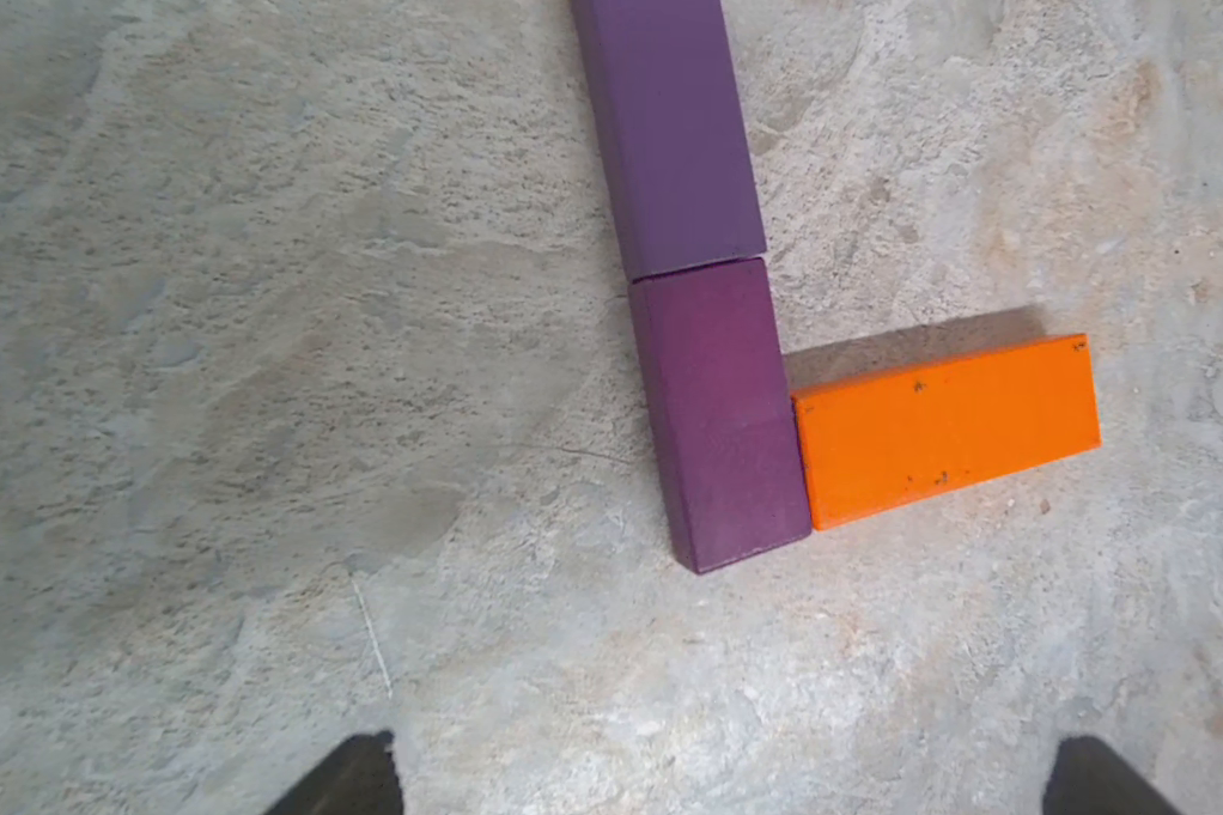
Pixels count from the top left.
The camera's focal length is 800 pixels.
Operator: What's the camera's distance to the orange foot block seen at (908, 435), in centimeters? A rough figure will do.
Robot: About 18 centimeters
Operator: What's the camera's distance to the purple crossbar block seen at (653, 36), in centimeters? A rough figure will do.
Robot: About 16 centimeters
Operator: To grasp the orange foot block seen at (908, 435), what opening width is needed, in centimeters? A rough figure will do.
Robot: About 3 centimeters
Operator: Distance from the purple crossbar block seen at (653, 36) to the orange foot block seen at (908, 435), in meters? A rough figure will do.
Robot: About 0.10 meters
